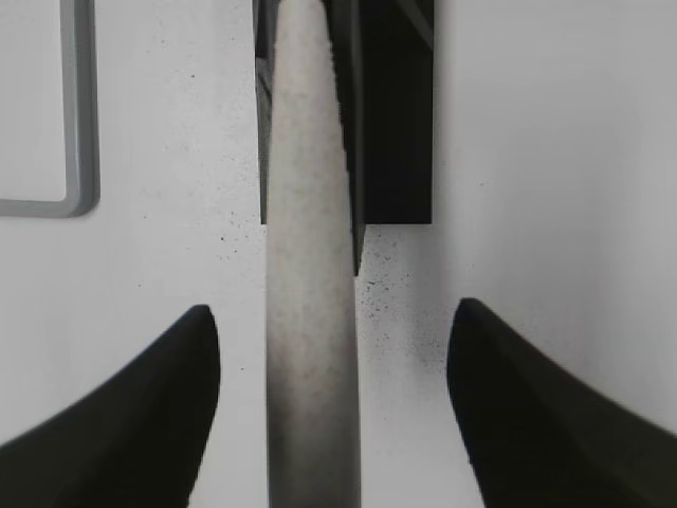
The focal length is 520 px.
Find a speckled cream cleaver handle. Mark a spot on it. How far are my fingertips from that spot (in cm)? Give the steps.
Where the fingertips would meet: at (335, 343), depth: about 12.1 cm
Speckled cream cleaver handle: at (311, 346), depth: about 10.0 cm
Ahead = object depth - fingertip depth = 10.0 - 12.1 = -2.1 cm
Right of the fingertips: about -0.4 cm
Down from the fingertips: about -0.4 cm
Straight-line distance = sqrt(ahead^2 + right^2 + down^2) = sqrt((-2.1)^2 + (-0.4)^2 + (-0.4)^2) = 2.2 cm
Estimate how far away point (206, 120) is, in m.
0.241
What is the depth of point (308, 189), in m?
0.099
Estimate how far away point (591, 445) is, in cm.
6.6
